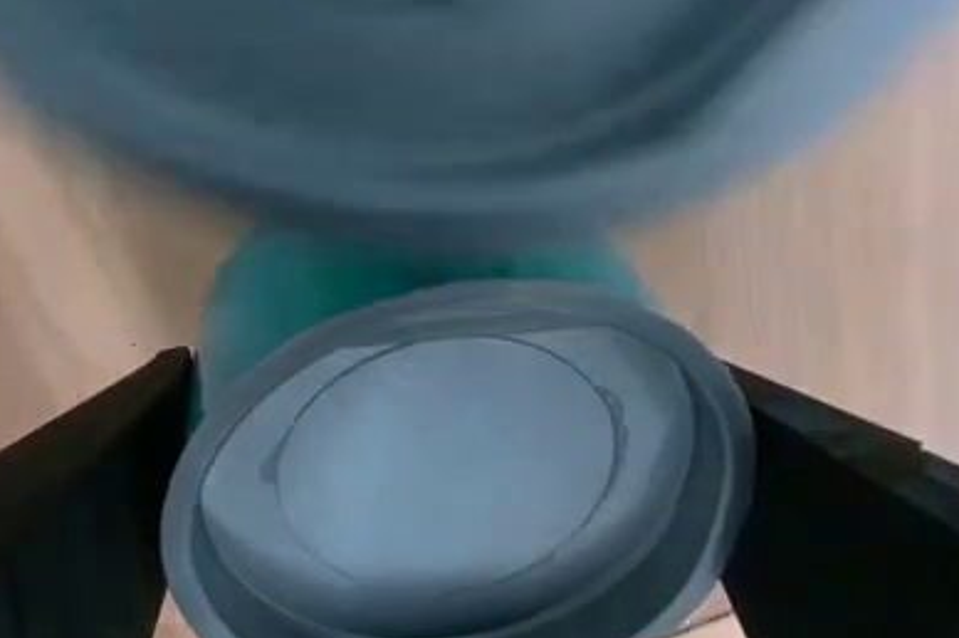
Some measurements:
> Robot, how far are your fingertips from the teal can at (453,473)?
The distance separating the teal can at (453,473) from the fingertips is 2.0 cm.
